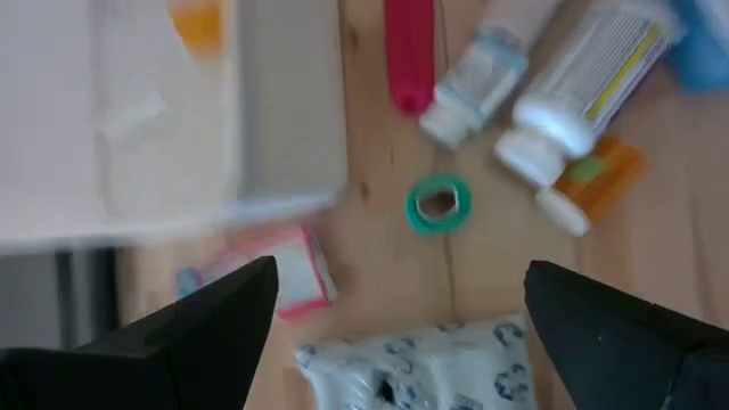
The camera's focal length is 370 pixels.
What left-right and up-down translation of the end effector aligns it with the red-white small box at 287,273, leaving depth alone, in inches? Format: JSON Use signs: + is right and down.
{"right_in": -3.4, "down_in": 4.7}
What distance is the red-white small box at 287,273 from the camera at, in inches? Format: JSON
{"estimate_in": 13.6}
